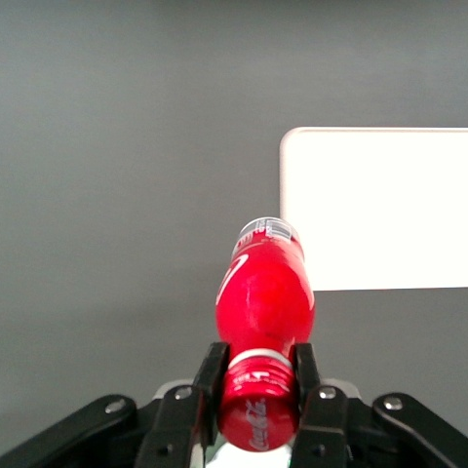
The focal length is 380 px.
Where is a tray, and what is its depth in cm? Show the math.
Position in the image: (404, 209)
Edge pixels: (398, 128), (398, 288)
Size in the image = 288 - 128 = 160 px
Physical size: about 26.6 cm
Distance from the camera = focal length * physical size / size in the image = 380 * 26.6 / 160 = 63.2 cm
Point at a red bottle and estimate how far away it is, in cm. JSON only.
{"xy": [264, 292], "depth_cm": 16.6}
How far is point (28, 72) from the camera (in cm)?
55.8
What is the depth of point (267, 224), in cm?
25.5
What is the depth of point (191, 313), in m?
0.635
